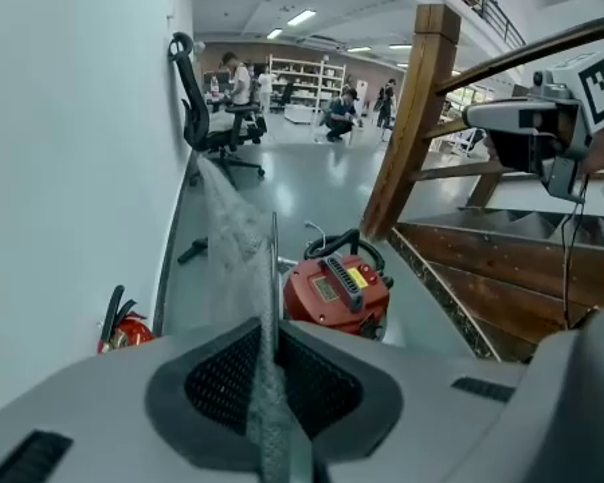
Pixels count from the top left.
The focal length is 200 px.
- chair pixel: column 196, row 112
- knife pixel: not in view
